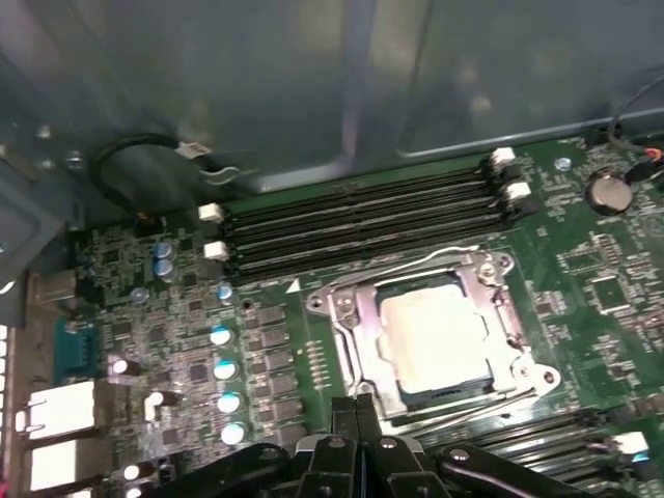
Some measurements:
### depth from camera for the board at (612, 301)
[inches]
roughly 7.7 in

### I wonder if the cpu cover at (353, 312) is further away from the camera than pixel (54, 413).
yes

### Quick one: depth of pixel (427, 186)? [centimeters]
roughly 21.3 cm

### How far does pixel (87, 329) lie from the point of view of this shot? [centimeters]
roughly 18.8 cm

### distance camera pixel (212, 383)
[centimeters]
roughly 18.2 cm

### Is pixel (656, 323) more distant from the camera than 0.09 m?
yes

